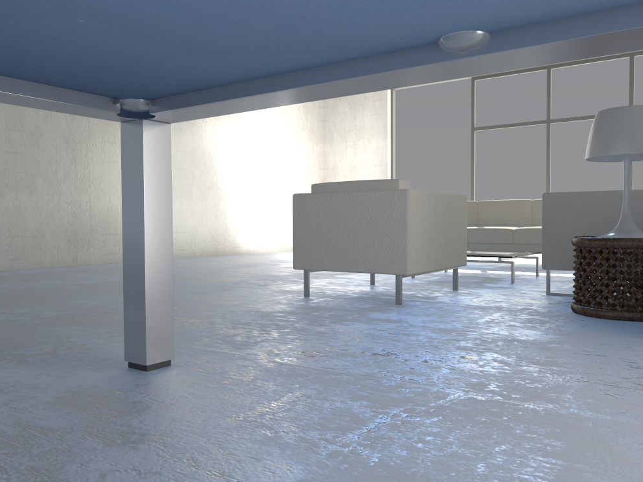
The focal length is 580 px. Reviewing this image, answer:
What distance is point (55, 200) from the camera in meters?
5.72

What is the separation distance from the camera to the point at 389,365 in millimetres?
1709

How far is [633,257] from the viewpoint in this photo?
8.06ft

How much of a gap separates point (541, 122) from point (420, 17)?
7375 millimetres

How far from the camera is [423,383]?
152 centimetres

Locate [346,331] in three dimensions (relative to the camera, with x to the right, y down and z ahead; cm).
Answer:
(10, 35, 226)

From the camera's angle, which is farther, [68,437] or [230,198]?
[230,198]

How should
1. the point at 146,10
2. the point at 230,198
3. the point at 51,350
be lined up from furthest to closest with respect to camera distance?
the point at 230,198 → the point at 51,350 → the point at 146,10

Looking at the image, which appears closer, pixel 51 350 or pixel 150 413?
pixel 150 413

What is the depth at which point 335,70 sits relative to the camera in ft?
3.94

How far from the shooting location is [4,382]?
5.04 feet

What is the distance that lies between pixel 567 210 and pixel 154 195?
2.43m

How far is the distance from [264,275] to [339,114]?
17.2ft

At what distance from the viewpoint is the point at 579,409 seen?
131 cm

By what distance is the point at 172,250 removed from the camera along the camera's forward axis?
171 centimetres

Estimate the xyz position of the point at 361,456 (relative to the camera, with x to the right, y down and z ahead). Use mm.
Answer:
(73, 390, 1042)

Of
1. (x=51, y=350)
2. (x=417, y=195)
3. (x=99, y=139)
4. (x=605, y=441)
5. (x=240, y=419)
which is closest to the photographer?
(x=605, y=441)

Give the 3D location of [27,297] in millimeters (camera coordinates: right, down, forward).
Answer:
(-1710, 327, 3339)

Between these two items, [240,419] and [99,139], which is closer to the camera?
[240,419]

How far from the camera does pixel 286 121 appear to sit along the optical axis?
28.6 feet

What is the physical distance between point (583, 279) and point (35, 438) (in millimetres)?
2306

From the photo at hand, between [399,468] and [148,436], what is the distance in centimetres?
50

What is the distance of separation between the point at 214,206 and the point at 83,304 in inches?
179
